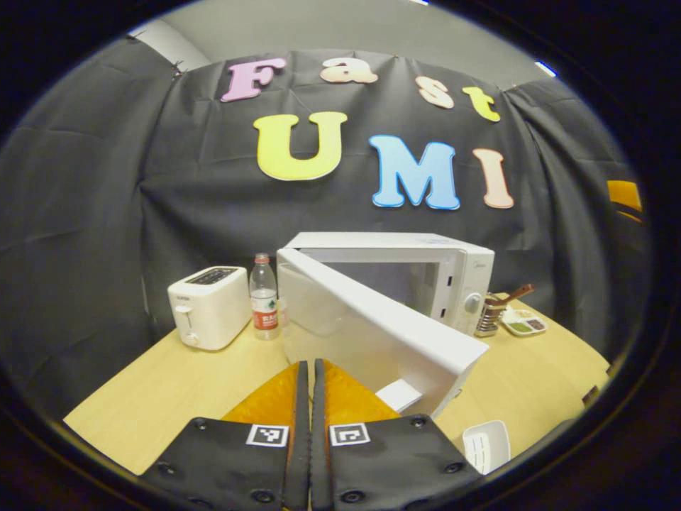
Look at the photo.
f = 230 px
How far does the spot at x=399, y=157 lie from the point of view of this shot?
=> 759 mm
how far away is the bottle near x=263, y=297 from the microwave oven near x=421, y=273
=> 376 mm
Give the depth of the toaster near x=210, y=306 relative to the camera.
=> 406 mm
what depth is the bottle near x=263, y=297 at
=> 502 mm
